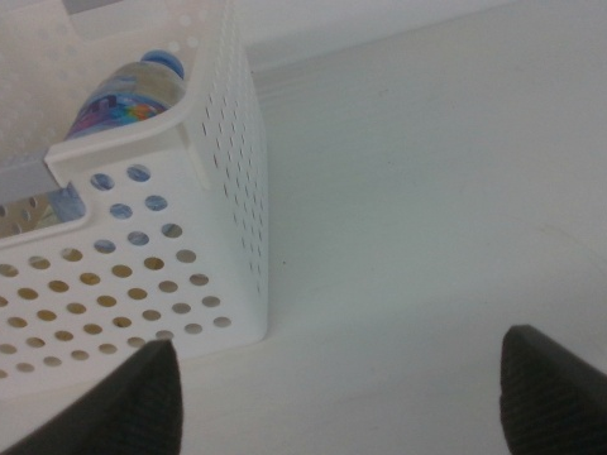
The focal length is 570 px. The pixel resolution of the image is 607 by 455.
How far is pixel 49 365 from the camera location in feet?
1.02

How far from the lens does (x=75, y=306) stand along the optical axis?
0.28 metres

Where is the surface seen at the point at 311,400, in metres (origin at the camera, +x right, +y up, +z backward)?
(0.004, -0.083, -0.276)

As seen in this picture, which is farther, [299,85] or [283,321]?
[299,85]

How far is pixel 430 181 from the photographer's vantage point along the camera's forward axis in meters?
0.39

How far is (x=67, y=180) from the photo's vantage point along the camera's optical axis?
0.742ft

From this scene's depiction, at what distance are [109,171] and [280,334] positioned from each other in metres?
0.14

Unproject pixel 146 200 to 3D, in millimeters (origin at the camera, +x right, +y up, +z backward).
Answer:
(-65, 11, -240)

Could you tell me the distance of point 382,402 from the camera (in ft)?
0.87

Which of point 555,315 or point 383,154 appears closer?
point 555,315

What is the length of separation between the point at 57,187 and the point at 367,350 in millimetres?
162

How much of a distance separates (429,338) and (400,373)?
25 mm

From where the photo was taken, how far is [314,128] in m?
0.49

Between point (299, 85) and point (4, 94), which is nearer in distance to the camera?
point (4, 94)

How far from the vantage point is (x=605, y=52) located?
1.515 feet

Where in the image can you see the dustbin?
[219,201]

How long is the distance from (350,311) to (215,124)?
0.12 metres

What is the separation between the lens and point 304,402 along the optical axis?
27.7cm
